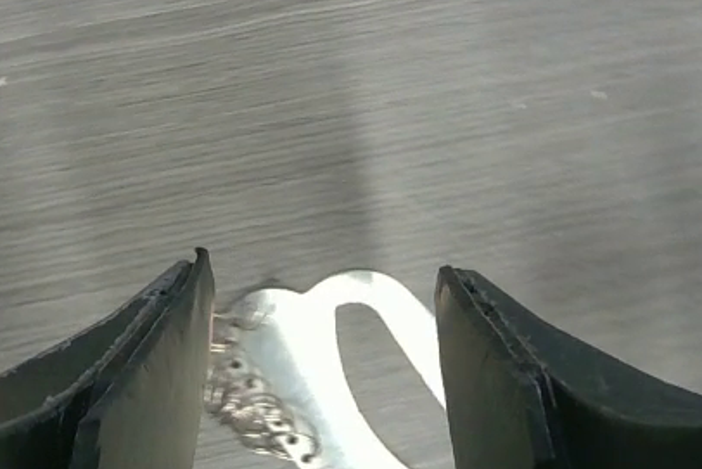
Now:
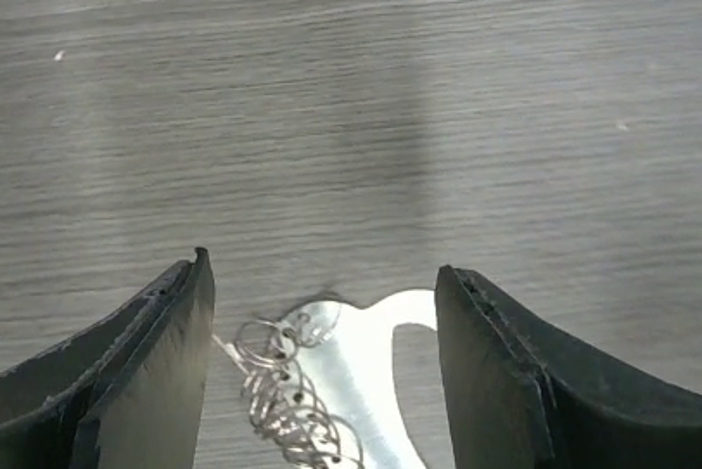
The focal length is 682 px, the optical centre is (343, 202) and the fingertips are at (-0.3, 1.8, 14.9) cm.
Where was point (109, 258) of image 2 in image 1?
[61, 268]
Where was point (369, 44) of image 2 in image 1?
[285, 49]
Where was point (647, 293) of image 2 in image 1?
[557, 253]
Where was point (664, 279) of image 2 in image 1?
[571, 239]
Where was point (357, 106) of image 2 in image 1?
[279, 106]
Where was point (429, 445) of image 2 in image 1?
[379, 419]
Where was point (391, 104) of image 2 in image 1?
[310, 102]
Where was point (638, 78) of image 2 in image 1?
[527, 61]
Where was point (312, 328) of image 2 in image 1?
[256, 315]
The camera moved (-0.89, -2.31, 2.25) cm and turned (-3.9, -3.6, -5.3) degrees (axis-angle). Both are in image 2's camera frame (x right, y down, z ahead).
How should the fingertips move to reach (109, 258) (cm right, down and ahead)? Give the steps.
Same point in image 1: (61, 268)
Lens distortion: small
Corrected for the turn = (61, 268) rotated by (3.9, 3.6, 5.3) degrees = (108, 197)
Parallax in y = 197 - 258 = -61 px
Pixels from centre = 197 - 202 = -5 px
Depth = (focal length * move down - pixels from centre * move ahead) / parallax = (682 * (-2.31) - (-5) * 2.25) / (-61) = (-1575.42 - (-11.25)) / (-61) = -1564.17 / (-61) = 25.6 cm
Right of the camera = (x - centre x) * depth / focal length = (109 - 343) * 25.6 / 682 = -8.8 cm
Down from the camera = (y - centre y) * depth / focal length = (258 - 202) * 25.6 / 682 = 2.1 cm
Offset = (right, down, depth) - fingertips = (-8.8, 2.1, 25.6) - (-0.3, 1.8, 14.9) = (-8.5, 0.3, 10.7) cm
Between the fingers? no
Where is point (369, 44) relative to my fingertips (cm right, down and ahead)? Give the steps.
Same point in image 1: (285, 49)
Lens distortion: small
Corrected for the turn = (285, 49) rotated by (3.9, 3.6, 5.3) degrees = (344, -3)
Parallax in y = -3 - 44 = -47 px
Pixels from centre = -3 - 202 = -205 px
Depth = (focal length * move down - pixels from centre * move ahead) / parallax = (682 * (-2.31) - (-205) * 2.25) / (-47) = (-1575.42 - (-461.25)) / (-47) = -1114.17 / (-47) = 23.7 cm
Right of the camera = (x - centre x) * depth / focal length = (369 - 343) * 23.7 / 682 = 0.9 cm
Down from the camera = (y - centre y) * depth / focal length = (44 - 202) * 23.7 / 682 = -5.5 cm
Offset = (right, down, depth) - fingertips = (0.9, -5.5, 23.7) - (-0.3, 1.8, 14.9) = (1.2, -7.3, 8.8) cm
Between the fingers? no
